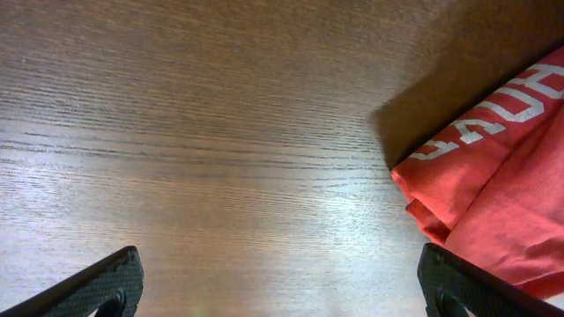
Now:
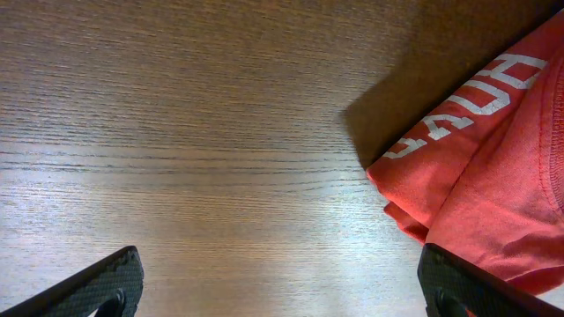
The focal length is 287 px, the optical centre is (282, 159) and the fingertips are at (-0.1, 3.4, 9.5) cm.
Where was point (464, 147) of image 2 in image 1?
[496, 152]
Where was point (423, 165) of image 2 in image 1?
[454, 168]
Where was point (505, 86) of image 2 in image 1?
[539, 95]
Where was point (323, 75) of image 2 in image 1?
[363, 74]
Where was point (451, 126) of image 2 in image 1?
[483, 131]
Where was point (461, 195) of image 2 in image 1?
[490, 197]
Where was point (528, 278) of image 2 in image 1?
[545, 279]
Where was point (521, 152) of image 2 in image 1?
[556, 159]
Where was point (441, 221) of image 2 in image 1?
[466, 222]
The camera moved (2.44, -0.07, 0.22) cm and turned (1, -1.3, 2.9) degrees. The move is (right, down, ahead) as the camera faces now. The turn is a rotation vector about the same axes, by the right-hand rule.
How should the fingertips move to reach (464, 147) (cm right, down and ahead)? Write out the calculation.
In image 1: (496, 152)
Lens distortion: small
Without the rotation = (496, 152) rotated by (-1, 1.3, -2.9) degrees = (506, 146)
Shift in x = 506 - 464 = 42 px
Pixels from centre = 506 - 282 = 224 px
Depth = (focal length · move right - pixels from centre · move ahead) / shift = (287 · 2.44 - 224 · 0.22) / 42 = (700.28 - 49.28) / 42 = 651 / 42 = 15.5 cm
Right of the camera = (x - centre x) · depth / focal length = (464 - 282) · 15.5 / 287 = 9.8 cm
Down from the camera = (y - centre y) · depth / focal length = (147 - 159) · 15.5 / 287 = -0.6 cm
From the fingertips = (right, down, depth) - fingertips = (9.8, -0.6, 15.5) - (-0.1, 3.4, 9.5) = (9.9, -4.0, 6.0) cm
Between the fingers? no
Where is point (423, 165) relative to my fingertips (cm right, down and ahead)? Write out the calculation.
In image 1: (454, 168)
Lens distortion: small
Without the rotation = (454, 168) rotated by (-1, 1.3, -2.9) degrees = (463, 164)
Shift in x = 463 - 423 = 40 px
Pixels from centre = 463 - 282 = 181 px
Depth = (focal length · move right - pixels from centre · move ahead) / shift = (287 · 2.44 - 181 · 0.22) / 40 = (700.28 - 39.82) / 40 = 660.46 / 40 = 16.5 cm
Right of the camera = (x - centre x) · depth / focal length = (423 - 282) · 16.5 / 287 = 8.1 cm
Down from the camera = (y - centre y) · depth / focal length = (165 - 159) · 16.5 / 287 = 0.3 cm
From the fingertips = (right, down, depth) - fingertips = (8.1, 0.3, 16.5) - (-0.1, 3.4, 9.5) = (8.2, -3.1, 7.0) cm
Between the fingers? no
